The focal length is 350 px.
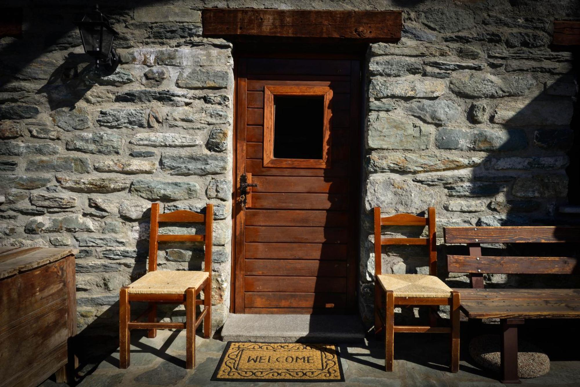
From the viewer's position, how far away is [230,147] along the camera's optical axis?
108 inches

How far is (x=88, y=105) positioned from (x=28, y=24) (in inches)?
30.1

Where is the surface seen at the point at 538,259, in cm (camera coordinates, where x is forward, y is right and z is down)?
(247, 174, 47)

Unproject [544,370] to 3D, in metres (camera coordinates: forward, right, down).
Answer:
(2.15, 1.55, 1.08)

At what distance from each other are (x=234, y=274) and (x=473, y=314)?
1.76 m

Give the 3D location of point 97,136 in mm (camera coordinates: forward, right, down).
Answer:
(2646, -1442, -424)

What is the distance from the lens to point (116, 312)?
2.70 m

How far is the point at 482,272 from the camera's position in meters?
2.47

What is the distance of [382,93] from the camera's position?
2.62 metres

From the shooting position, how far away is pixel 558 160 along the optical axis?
2.63 meters

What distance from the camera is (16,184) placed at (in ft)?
8.68

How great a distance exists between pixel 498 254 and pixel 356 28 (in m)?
1.99

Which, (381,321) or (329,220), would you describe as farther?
(329,220)

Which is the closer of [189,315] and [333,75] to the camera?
[189,315]

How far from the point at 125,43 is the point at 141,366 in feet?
7.48

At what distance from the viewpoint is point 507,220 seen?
266 cm

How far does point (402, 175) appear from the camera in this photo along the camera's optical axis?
8.70 feet

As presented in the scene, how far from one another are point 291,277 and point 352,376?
0.94 metres

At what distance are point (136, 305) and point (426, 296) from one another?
2090mm

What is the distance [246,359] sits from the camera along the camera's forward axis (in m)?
2.32

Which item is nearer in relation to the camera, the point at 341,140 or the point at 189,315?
the point at 189,315
